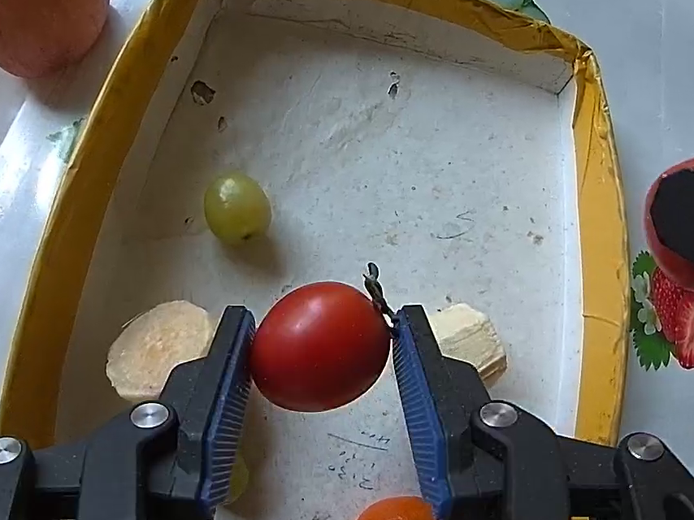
When painting this scene from back to front, would the green grape near <236, 210> be painted after the red tomato near <322, 345>? no
Pulled directly away from the camera, would the red tomato near <322, 345> lead the way ahead of the green grape near <236, 210>? no
